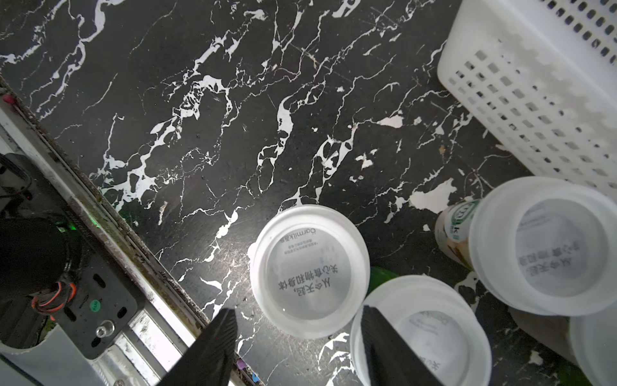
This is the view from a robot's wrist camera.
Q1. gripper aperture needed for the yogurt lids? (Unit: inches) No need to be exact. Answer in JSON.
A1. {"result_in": 3}

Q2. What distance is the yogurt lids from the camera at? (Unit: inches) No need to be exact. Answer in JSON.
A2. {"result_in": 5}

